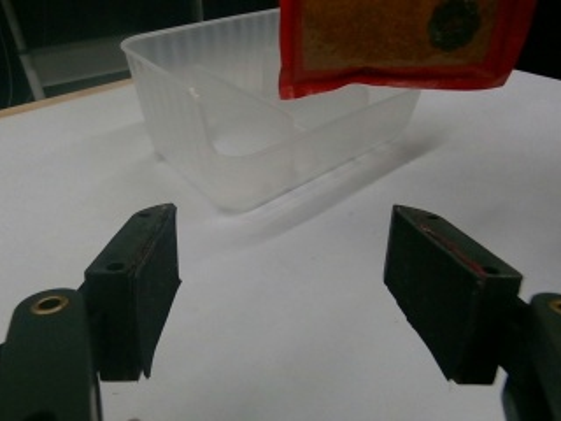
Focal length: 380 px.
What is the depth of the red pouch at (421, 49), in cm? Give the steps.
Physical span ≈ 14.8 cm
Opposite edges: (281, 49), (519, 49)
Apparent span = 519 − 281 = 238 px
Depth = focal length × physical span ÷ apparent span = 380 × 14.8 ÷ 238 = 23.6 cm
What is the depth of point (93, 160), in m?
0.326
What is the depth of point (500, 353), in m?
0.070
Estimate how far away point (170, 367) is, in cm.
18.3
